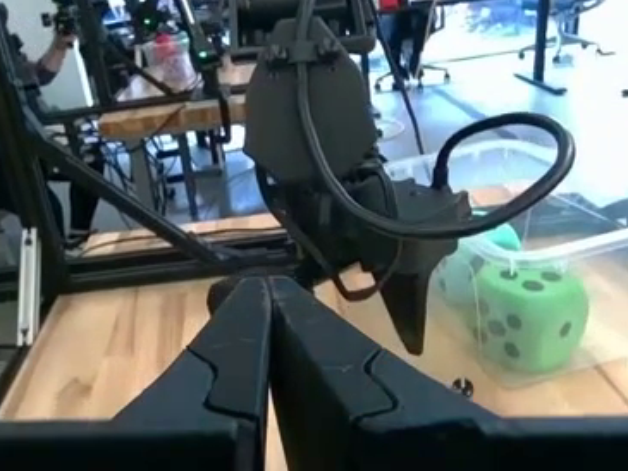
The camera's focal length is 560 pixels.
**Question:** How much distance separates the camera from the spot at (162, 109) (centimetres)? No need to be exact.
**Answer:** 168 cm

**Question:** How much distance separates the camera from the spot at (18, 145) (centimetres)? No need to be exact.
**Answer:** 64 cm

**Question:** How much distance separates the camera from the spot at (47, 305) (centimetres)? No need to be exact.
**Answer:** 72 cm

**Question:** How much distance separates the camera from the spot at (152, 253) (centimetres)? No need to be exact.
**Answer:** 79 cm

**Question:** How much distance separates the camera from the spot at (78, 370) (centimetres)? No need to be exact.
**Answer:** 59 cm

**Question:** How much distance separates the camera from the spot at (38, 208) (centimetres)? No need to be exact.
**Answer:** 68 cm

